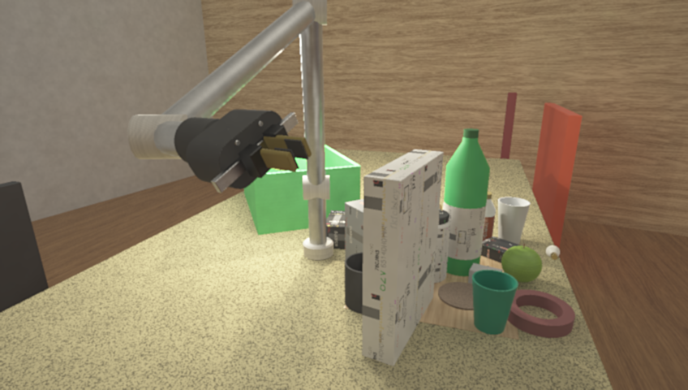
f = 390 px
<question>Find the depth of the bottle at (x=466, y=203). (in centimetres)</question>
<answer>Looks like 79.8 cm.</answer>
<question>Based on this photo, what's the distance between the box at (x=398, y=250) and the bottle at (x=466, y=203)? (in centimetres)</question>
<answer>Straight line: 32.2 cm.</answer>
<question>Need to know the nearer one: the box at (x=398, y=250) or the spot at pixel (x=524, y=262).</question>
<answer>The box at (x=398, y=250) is closer to the camera.</answer>
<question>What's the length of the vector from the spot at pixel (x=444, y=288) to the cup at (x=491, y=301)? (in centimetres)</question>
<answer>My estimate is 16.3 cm.</answer>
